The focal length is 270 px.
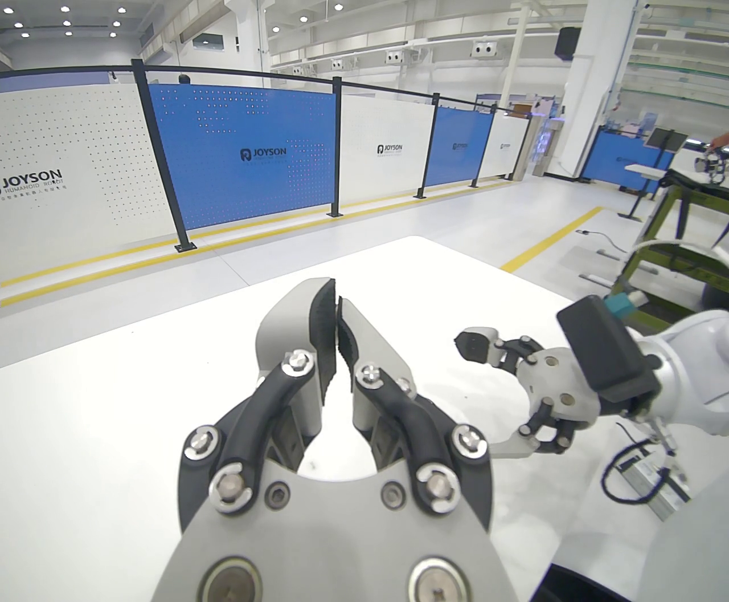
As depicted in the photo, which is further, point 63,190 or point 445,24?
point 445,24

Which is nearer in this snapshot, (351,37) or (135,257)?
(135,257)

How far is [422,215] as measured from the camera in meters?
2.91

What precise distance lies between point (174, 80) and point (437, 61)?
619.7 centimetres

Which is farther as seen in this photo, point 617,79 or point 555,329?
point 617,79

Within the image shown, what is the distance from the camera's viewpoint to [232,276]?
1.75 metres

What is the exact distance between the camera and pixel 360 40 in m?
5.24

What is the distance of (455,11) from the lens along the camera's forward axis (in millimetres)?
4813

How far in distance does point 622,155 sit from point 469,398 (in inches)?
256.70

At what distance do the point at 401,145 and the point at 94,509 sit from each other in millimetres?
3517

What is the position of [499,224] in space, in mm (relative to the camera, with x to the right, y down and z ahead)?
(1633, -843, 2829)

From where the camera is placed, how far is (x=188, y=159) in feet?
5.95

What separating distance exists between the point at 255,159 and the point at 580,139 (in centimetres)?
545.2

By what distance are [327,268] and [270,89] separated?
2.02 metres

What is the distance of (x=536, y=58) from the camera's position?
469.7cm

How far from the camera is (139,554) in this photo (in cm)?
21.7

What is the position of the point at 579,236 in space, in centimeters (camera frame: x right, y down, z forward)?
(247.9, -70.8, 275.1)

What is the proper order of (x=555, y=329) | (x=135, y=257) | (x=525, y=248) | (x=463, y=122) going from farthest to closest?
(x=463, y=122)
(x=525, y=248)
(x=135, y=257)
(x=555, y=329)

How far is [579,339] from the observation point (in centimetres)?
18.5

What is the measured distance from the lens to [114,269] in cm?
170.1

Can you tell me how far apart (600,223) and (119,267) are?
4832mm

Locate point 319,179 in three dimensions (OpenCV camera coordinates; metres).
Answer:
(-0.239, -1.176, 2.550)

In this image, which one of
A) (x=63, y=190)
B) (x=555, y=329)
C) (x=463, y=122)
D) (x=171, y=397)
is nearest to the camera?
(x=171, y=397)
